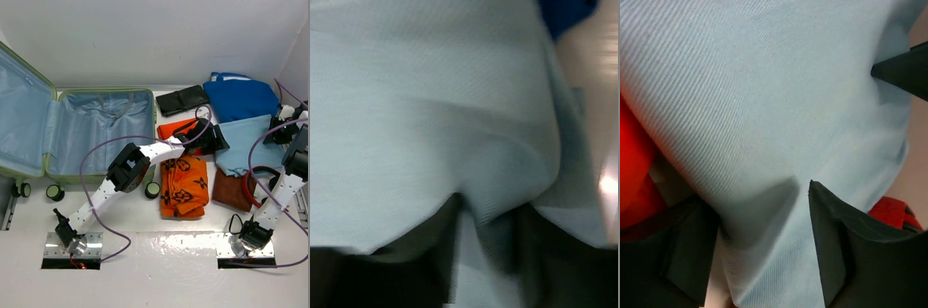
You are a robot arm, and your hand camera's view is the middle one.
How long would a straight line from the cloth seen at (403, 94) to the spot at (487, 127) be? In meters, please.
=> Around 0.042m, point to point.
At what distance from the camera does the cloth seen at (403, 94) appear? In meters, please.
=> It's about 0.128m away.
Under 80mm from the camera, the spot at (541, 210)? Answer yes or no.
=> no
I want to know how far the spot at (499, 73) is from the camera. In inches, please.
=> It's about 4.2in away.
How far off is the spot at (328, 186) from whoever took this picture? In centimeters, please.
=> Depth: 16.5cm.
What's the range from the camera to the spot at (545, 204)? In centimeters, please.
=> The depth is 12.4cm.
